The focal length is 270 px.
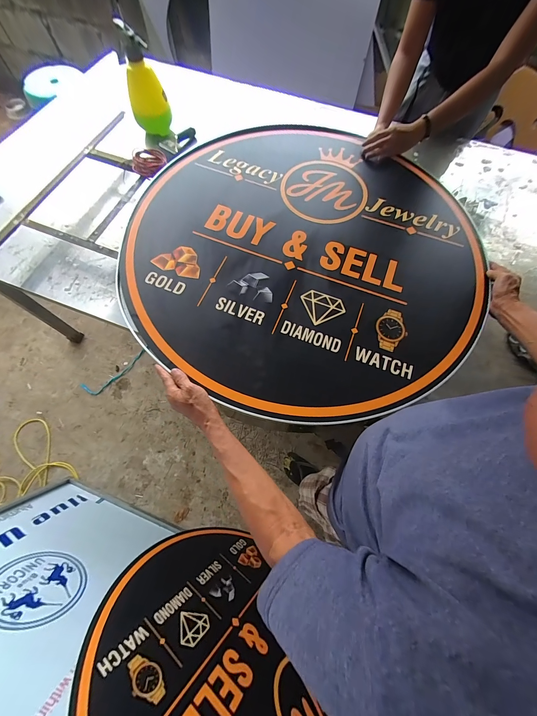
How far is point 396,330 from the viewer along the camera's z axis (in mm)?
588

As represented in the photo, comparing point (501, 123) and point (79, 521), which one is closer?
point (79, 521)

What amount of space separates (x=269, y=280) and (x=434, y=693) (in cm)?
61.2

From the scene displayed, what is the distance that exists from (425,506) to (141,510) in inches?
53.99

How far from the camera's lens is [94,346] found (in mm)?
1533

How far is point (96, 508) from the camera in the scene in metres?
1.17

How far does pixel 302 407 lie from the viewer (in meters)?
0.53

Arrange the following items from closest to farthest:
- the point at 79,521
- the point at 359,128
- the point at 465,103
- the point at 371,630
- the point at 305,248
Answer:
the point at 371,630 < the point at 305,248 < the point at 465,103 < the point at 79,521 < the point at 359,128

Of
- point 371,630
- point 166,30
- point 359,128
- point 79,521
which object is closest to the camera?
point 371,630

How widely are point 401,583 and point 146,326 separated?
1.862 ft

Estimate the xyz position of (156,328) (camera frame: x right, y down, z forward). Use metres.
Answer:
(-0.236, -0.062, 0.566)

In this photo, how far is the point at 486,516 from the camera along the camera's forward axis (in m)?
0.17

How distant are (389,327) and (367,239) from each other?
0.869ft

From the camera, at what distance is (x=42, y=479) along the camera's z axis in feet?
4.17

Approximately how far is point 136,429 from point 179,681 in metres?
0.97

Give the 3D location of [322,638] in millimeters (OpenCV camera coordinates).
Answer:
(37, 194, 185)

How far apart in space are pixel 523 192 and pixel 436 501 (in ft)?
4.48

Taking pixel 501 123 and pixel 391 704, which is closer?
pixel 391 704

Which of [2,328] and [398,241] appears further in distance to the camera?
[2,328]

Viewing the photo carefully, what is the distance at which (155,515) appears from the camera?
123.7 cm

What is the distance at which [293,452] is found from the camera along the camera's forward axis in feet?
4.37

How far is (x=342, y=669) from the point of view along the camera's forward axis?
0.16m

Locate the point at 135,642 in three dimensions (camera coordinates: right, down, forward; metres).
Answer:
(-0.329, 0.704, 0.667)
